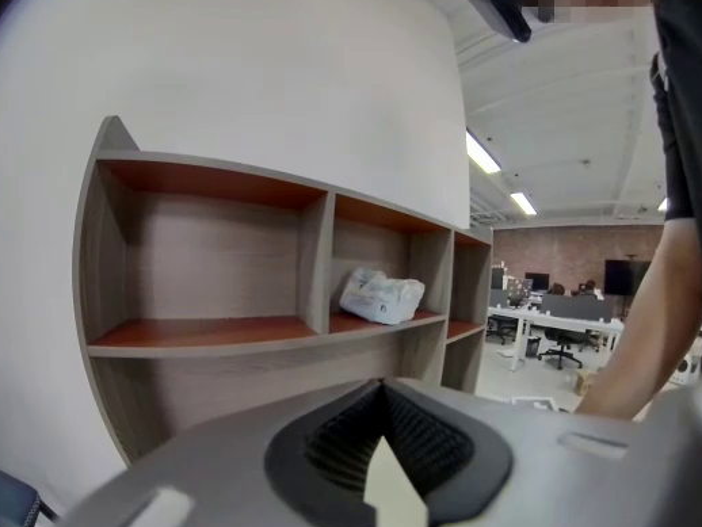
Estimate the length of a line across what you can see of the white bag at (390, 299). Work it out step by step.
Physical size ≈ 15.7 cm
Endpoints: (342, 288), (417, 306)
Size in the image = √((417 - 342)² + (306 - 288)²) = 77 px
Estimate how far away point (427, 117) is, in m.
0.561
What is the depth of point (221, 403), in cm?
29.2
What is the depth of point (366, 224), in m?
0.456
